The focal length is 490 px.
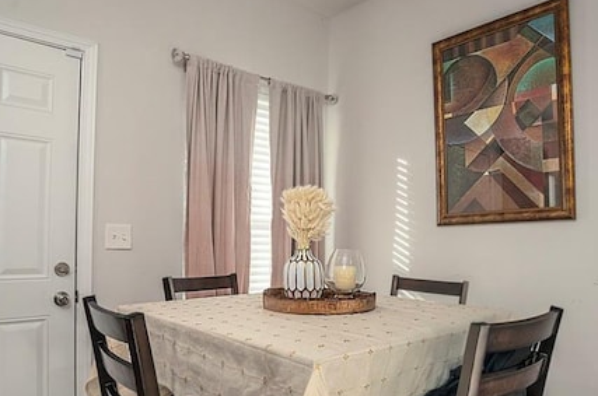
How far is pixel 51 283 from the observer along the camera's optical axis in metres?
2.27

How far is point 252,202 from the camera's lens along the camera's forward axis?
3.02m

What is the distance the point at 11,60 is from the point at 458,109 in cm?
213

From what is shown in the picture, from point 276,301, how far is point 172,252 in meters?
1.15

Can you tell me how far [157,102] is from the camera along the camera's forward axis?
2.65 metres

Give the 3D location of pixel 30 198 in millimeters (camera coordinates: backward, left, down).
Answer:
(-2237, 1191, 5)

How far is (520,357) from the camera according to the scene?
4.15ft

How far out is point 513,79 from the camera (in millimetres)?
2405

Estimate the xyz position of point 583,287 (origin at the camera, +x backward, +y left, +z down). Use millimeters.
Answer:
(-2103, -1246, 393)

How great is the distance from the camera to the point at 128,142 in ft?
8.29

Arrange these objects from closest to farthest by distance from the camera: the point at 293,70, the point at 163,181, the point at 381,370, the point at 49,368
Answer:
the point at 381,370 < the point at 49,368 < the point at 163,181 < the point at 293,70

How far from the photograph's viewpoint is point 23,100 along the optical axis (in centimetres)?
226

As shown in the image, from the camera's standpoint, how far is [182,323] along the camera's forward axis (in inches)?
56.5

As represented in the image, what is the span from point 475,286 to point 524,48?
3.87ft

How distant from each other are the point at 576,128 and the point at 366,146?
1.27 meters

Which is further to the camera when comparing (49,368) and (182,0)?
(182,0)

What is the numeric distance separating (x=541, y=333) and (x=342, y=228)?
215 centimetres

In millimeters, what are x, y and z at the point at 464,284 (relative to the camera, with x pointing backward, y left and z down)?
(-2114, -723, 380)

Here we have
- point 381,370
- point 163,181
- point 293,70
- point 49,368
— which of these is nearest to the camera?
point 381,370

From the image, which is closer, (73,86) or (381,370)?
(381,370)

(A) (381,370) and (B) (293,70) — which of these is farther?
(B) (293,70)

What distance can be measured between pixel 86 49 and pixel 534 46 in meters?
2.11

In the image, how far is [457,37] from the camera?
268 cm
